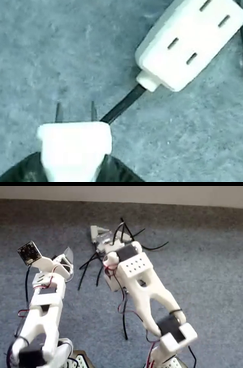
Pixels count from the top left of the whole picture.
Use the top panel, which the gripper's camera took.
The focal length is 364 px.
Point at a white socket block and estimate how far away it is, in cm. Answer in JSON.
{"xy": [191, 35], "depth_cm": 16.5}
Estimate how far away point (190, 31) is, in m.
0.164
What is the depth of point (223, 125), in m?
0.206
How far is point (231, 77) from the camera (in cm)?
19.5
